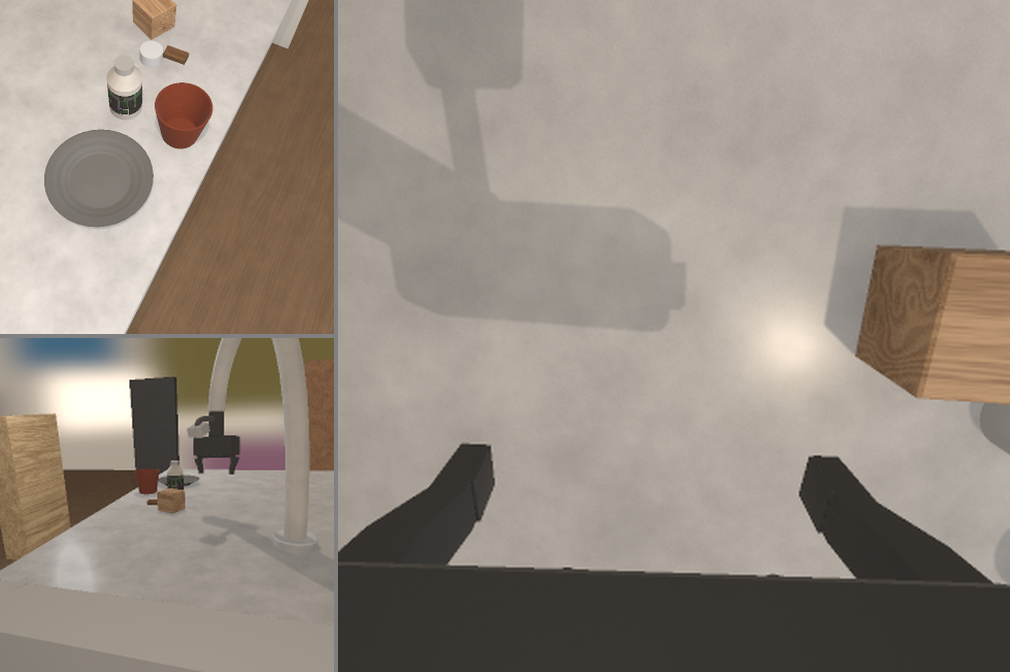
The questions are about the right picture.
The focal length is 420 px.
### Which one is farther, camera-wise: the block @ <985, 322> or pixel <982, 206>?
Pixel <982, 206> sits farther back.

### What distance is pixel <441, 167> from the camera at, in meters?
Pixel <441, 167> sits about 0.201 meters away.

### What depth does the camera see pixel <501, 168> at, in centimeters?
Its depth is about 20.3 centimeters.

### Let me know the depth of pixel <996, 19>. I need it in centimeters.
Pixel <996, 19> sits about 20.1 centimeters away.

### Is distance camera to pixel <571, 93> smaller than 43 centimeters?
Yes.

